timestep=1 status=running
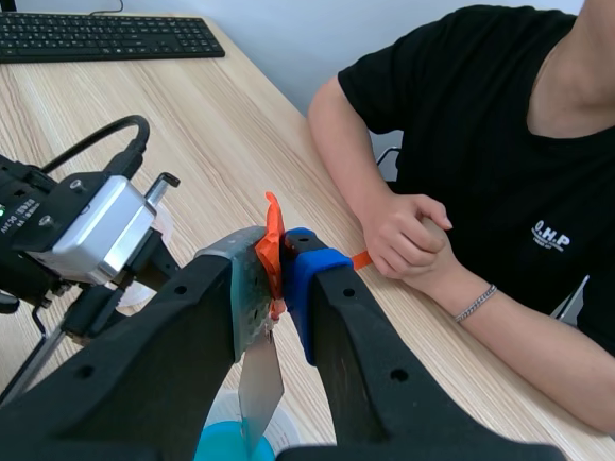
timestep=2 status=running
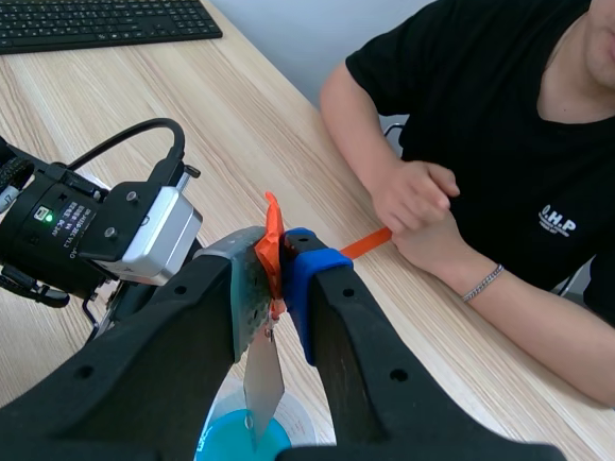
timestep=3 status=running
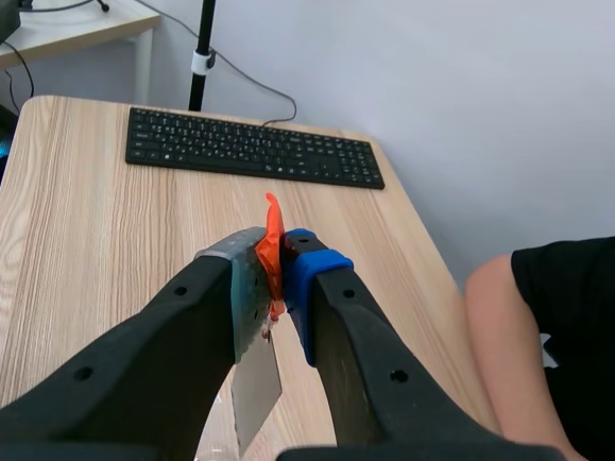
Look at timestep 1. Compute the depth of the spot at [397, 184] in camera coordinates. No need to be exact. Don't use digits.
seven hundred seventeen millimetres
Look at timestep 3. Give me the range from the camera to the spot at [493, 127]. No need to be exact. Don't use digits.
seven hundred seven millimetres
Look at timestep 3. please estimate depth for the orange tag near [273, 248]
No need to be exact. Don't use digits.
one hundred nineteen millimetres
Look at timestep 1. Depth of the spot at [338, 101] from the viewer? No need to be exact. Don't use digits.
six hundred fifty-nine millimetres
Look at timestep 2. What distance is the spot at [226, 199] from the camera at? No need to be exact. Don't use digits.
five hundred forty-two millimetres
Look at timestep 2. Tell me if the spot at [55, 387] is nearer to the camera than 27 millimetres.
no
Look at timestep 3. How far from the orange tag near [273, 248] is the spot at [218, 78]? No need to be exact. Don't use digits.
eight hundred eighty millimetres
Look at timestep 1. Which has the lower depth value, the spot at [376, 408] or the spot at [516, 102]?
the spot at [376, 408]
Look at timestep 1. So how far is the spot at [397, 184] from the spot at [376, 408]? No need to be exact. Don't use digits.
six hundred eighty-two millimetres
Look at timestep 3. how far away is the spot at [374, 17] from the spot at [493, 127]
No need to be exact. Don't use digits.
two hundred seventy-seven millimetres
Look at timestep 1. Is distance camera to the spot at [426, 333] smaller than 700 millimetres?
yes
